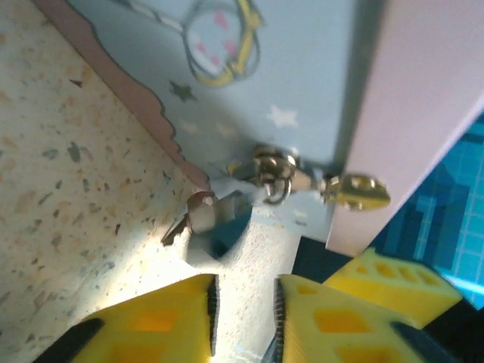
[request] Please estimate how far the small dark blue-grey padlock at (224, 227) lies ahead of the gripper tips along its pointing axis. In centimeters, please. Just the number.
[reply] 2.1
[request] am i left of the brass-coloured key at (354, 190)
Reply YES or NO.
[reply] YES
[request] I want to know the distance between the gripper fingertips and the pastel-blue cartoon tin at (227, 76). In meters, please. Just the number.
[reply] 0.066
